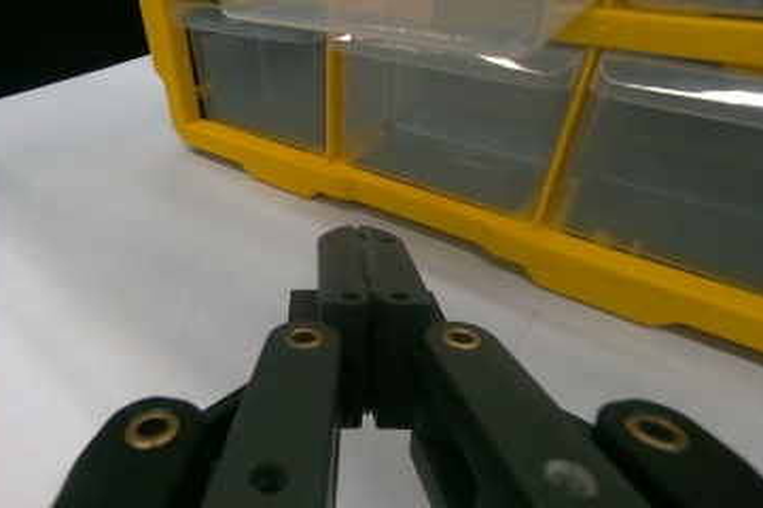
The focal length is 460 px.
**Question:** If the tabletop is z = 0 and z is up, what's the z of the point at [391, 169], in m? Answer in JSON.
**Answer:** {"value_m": 0.033}

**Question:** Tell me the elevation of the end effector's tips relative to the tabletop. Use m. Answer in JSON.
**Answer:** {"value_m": 0.081}

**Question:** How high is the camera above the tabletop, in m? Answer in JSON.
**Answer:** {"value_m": 0.156}

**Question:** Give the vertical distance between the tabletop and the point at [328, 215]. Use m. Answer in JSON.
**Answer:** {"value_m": 0.000}

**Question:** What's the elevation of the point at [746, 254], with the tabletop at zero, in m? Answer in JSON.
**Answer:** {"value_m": 0.045}

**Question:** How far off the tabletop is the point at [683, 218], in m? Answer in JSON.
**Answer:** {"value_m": 0.052}

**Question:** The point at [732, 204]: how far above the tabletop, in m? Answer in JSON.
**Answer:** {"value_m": 0.063}

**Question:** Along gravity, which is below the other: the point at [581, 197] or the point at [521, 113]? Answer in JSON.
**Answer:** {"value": "point at [581, 197]"}

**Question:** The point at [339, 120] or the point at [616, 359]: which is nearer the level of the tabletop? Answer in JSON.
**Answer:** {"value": "point at [616, 359]"}

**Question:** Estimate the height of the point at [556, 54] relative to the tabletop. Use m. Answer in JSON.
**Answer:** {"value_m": 0.107}

